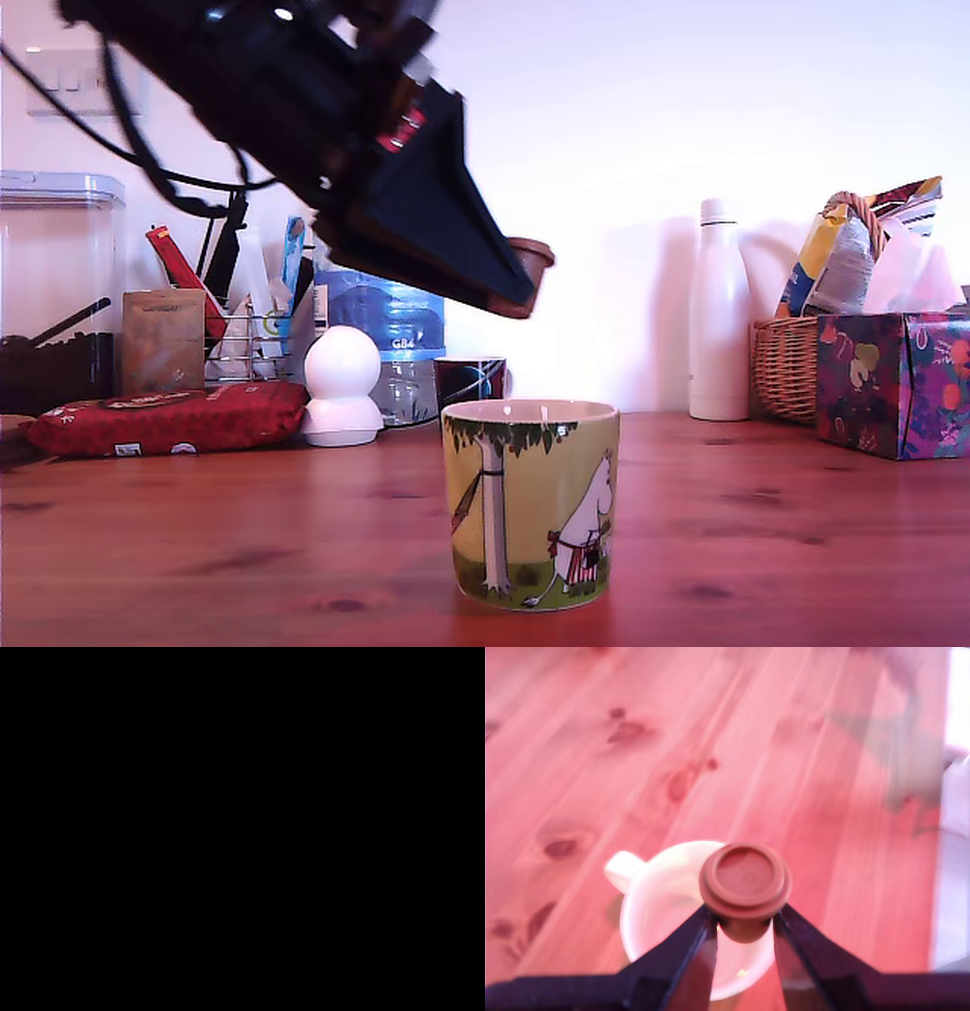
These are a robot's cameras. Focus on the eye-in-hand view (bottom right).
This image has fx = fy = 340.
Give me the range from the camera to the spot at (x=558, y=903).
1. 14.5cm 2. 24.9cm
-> 2.
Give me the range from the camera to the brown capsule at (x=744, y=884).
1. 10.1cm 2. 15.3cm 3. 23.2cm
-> 1.
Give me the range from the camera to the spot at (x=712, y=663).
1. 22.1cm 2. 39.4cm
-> 2.
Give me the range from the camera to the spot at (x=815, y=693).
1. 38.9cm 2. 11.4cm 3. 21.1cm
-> 1.
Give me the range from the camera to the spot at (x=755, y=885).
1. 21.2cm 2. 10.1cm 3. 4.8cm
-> 2.
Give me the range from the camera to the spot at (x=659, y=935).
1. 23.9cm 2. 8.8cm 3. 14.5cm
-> 1.
